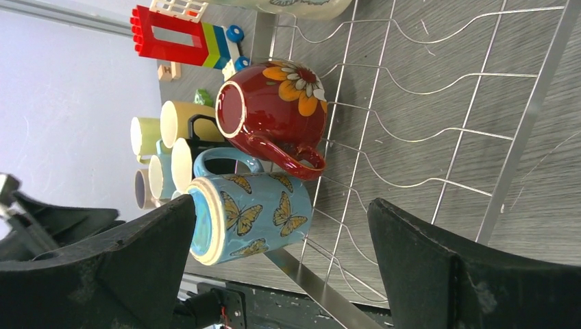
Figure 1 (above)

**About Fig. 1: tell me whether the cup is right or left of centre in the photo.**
left

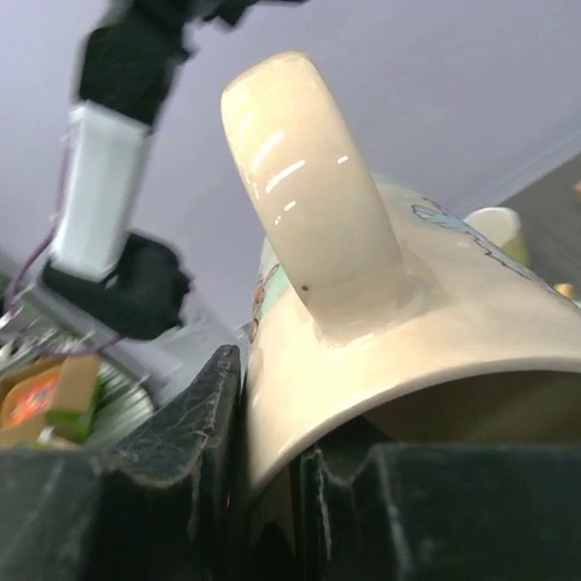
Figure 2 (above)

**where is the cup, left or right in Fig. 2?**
right

